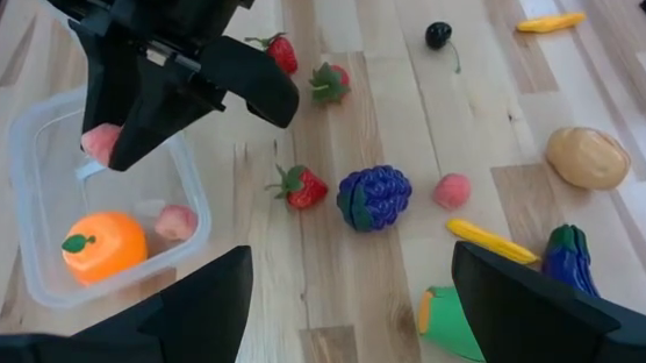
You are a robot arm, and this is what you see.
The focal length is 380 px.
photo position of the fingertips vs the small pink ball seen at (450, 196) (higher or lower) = lower
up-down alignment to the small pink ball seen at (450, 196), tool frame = down: 4.6 centimeters
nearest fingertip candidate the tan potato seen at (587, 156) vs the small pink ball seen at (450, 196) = the small pink ball
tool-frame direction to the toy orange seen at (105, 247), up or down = down
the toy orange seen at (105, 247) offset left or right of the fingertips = left: 15.0 centimeters
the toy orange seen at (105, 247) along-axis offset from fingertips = 12.4 centimeters
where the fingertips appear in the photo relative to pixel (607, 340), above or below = above
